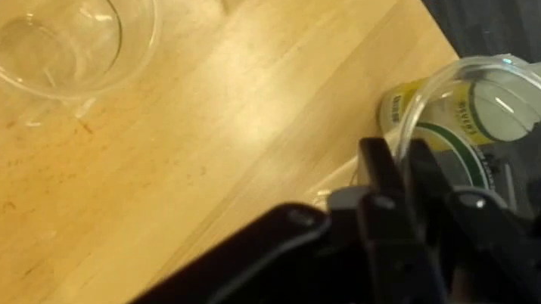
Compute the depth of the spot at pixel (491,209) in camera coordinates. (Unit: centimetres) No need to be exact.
12 cm.

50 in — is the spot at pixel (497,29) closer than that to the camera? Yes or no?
No.

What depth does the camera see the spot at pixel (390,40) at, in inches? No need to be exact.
21 in.

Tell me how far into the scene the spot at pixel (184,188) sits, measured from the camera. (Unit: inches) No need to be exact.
17 in.

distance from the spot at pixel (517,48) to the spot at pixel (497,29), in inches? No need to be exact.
6 in.

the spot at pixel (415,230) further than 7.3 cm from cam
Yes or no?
Yes.

